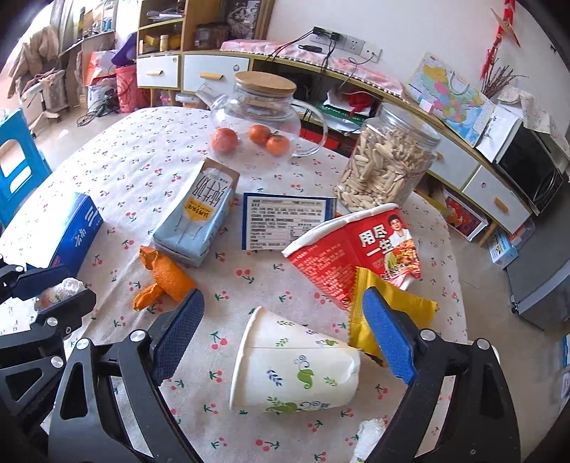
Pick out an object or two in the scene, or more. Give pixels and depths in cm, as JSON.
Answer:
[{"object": "paper cup", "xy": [296, 367], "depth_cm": 11.9}, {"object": "orange peel", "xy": [160, 281], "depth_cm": 16.6}, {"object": "yellow wrapper", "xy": [407, 302], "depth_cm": 16.2}, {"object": "milk carton", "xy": [200, 214], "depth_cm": 20.2}, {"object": "red noodle cup", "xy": [356, 249], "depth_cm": 19.4}]

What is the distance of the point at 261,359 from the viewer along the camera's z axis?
0.118 m

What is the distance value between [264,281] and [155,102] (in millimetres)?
1402

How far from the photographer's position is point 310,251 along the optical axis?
0.164m

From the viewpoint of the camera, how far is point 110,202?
220 mm

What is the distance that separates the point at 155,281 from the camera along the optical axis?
175 millimetres

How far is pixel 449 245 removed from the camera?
12.30 inches

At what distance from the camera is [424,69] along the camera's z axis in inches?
24.93

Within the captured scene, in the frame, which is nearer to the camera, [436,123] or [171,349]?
[171,349]

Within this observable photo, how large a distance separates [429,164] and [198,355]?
32.4cm

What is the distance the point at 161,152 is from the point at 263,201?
0.218 metres

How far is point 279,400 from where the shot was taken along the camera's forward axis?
0.107 m

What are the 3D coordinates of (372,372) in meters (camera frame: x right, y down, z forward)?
(0.082, 0.131, 0.165)

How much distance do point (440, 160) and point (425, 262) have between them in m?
0.694

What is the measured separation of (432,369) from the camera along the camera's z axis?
0.163ft

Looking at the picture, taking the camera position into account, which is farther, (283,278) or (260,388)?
(283,278)

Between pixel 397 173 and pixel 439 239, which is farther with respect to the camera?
pixel 439 239

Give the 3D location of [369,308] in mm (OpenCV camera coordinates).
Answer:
(44, 40, 104)
